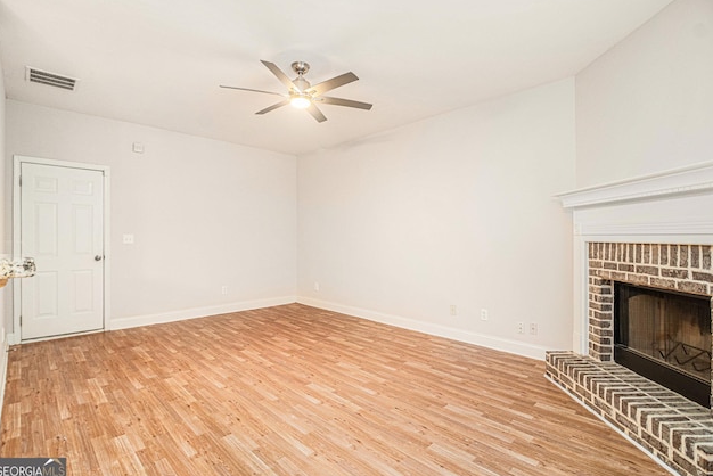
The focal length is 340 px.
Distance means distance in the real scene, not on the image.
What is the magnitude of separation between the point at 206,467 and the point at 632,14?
388 cm

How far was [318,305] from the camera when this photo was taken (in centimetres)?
603

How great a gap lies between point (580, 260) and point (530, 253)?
54 cm

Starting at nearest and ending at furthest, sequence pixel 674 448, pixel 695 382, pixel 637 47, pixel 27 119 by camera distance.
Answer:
pixel 674 448 → pixel 695 382 → pixel 637 47 → pixel 27 119

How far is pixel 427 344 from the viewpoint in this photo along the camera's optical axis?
392 cm

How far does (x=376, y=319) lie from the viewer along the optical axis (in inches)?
198

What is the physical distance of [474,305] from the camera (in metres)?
3.93

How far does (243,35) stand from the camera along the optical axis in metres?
2.60

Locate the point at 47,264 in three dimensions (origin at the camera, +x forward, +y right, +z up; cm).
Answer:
(411, -366, -32)

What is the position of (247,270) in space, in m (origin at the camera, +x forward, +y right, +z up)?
(5.88, -1.85, -0.55)

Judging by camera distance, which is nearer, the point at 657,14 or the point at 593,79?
the point at 657,14

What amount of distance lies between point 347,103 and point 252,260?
3704 mm

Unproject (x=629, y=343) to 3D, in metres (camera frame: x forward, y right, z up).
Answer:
(2.66, 2.12, -0.82)

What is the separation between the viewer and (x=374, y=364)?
331 cm

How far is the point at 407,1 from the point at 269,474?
289 centimetres

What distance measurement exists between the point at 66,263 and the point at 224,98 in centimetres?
284

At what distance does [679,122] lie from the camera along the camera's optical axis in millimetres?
2213

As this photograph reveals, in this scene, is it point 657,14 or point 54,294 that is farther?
point 54,294

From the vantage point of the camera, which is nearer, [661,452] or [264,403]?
[661,452]

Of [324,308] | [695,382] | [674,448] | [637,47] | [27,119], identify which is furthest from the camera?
[324,308]

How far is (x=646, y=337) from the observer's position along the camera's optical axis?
2544 mm

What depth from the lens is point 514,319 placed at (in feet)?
11.8

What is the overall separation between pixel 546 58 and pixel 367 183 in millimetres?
2787
